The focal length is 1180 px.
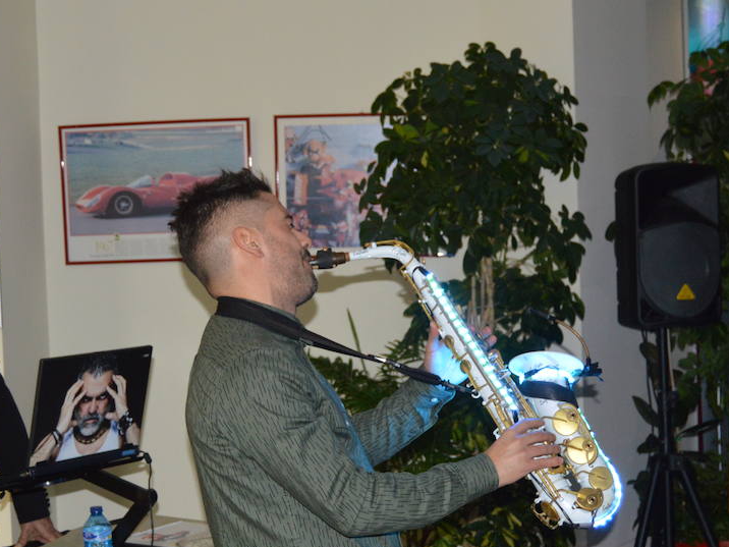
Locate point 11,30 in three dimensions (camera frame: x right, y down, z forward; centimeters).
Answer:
(-147, -101, 490)

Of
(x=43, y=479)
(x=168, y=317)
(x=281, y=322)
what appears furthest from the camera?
(x=168, y=317)

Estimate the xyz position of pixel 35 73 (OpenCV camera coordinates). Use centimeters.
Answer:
(-143, -87, 513)

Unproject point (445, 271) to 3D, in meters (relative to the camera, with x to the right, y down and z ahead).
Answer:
(0.34, -0.01, 4.96)

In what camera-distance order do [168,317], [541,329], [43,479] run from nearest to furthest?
[43,479] < [541,329] < [168,317]

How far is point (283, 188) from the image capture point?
508cm

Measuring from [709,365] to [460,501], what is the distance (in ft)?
10.00

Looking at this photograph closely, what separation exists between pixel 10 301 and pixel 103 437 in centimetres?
197

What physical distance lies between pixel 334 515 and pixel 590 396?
295cm

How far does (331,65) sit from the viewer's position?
5095 millimetres

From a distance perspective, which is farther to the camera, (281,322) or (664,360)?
(664,360)

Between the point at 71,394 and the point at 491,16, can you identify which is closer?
the point at 71,394

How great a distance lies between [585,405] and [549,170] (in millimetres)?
963

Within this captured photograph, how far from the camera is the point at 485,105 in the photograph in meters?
4.13

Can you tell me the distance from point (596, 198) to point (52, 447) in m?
2.75

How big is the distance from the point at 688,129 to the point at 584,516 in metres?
2.90

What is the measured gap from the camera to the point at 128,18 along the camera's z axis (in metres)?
5.13

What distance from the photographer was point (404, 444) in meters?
2.43

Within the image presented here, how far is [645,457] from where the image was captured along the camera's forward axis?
17.0ft

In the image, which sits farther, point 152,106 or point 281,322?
point 152,106

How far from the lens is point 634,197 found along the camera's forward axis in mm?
4550

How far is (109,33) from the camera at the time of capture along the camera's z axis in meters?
5.14

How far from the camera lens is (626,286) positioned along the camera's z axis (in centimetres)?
459
